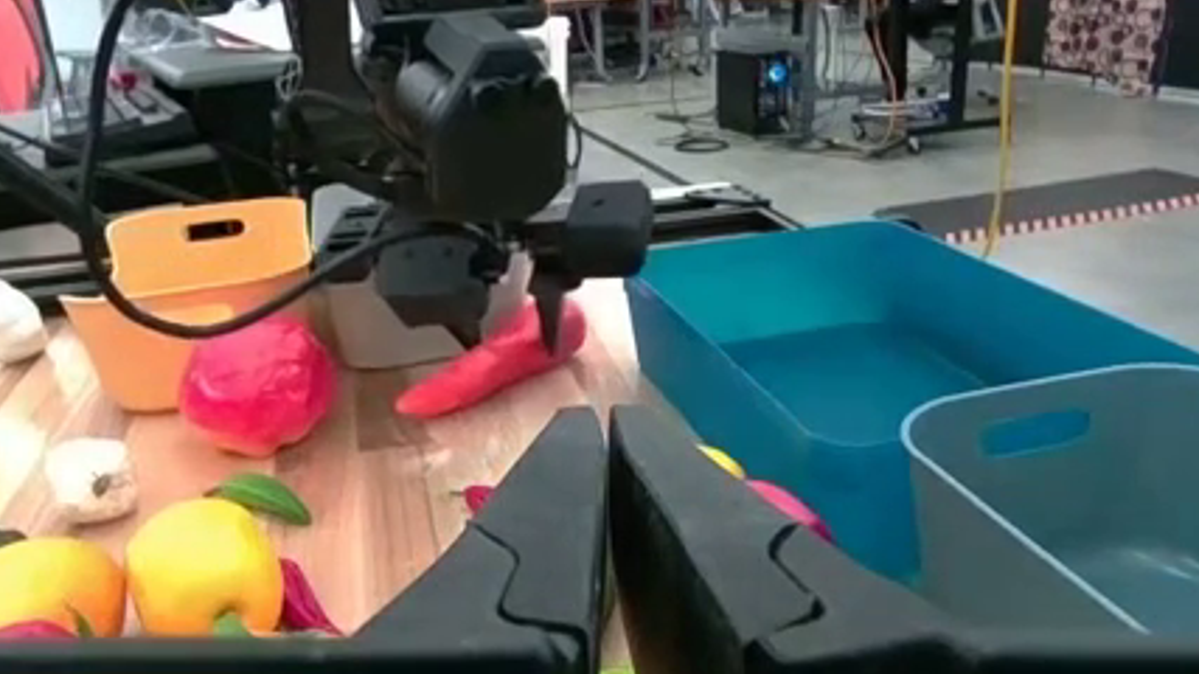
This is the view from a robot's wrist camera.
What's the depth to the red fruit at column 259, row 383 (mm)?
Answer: 469
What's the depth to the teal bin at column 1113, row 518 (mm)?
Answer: 359
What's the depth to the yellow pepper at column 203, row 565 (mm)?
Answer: 325
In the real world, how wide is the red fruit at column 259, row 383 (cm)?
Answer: 8.0
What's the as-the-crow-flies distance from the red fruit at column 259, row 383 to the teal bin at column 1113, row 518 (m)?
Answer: 0.386
